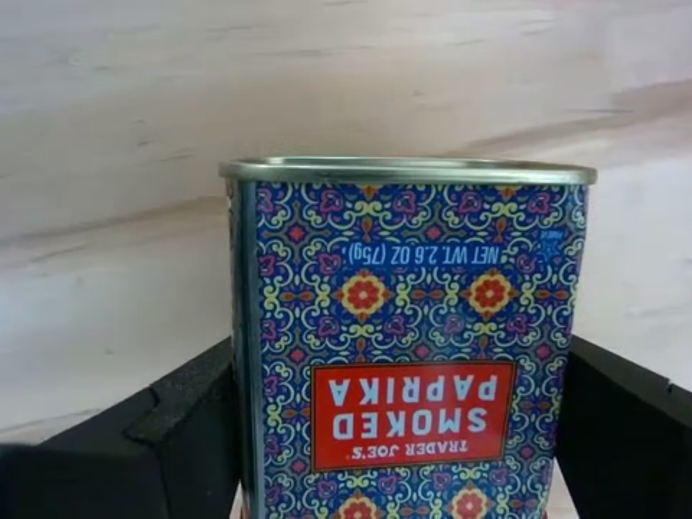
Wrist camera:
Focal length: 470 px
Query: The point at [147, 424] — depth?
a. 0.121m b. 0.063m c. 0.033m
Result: b.
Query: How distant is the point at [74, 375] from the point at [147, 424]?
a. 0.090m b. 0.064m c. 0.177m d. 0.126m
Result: a.
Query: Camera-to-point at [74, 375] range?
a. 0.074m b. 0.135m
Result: b.
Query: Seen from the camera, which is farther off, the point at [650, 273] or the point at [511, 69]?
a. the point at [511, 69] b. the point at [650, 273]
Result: b.
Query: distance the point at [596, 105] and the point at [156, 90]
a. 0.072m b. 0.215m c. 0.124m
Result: c.
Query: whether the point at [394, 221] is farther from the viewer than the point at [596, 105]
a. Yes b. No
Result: b.
